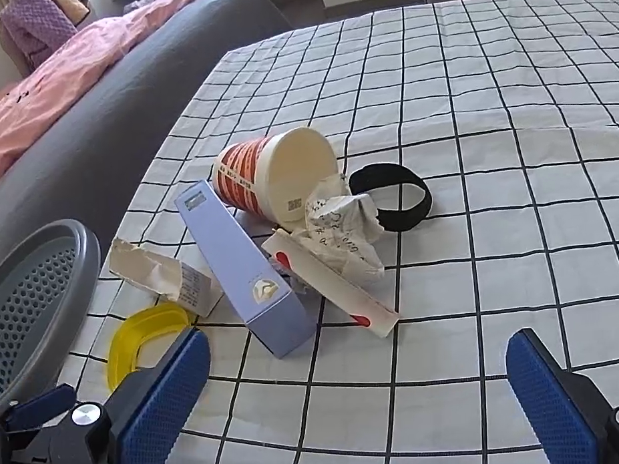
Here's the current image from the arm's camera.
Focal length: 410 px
Can you tell me if the lilac box near (267,305) is too wide for a gripper that opens to 0.019 m? Yes.
In the image, to move the lilac box near (267,305) to the red-and-white paper cup, is the direction down or up? Up.
